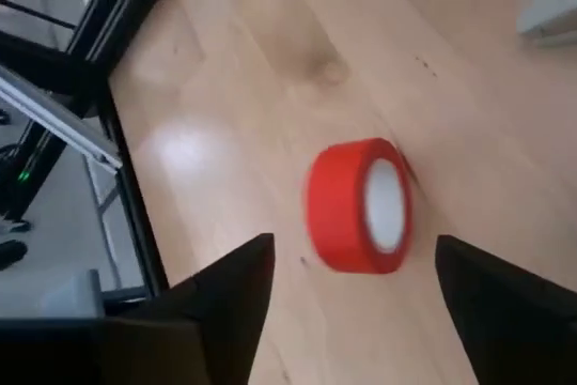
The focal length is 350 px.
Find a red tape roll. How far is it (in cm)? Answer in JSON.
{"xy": [357, 187], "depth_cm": 12.9}
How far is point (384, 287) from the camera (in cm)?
18.5
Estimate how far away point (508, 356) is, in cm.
7.1
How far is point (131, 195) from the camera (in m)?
0.332
